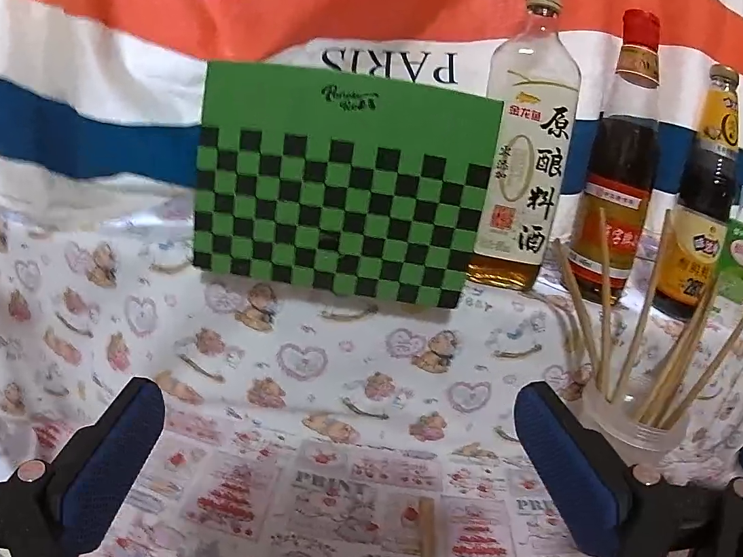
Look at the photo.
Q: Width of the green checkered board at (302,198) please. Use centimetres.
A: That'd be about 17 centimetres.
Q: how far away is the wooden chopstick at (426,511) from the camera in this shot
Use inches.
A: The camera is 10 inches from the wooden chopstick at (426,511).
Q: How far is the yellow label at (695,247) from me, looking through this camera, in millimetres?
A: That's 271 millimetres.
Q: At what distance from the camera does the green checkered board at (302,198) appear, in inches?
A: Roughly 9 inches from the viewpoint.
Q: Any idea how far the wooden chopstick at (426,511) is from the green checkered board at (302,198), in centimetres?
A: Approximately 24 centimetres.
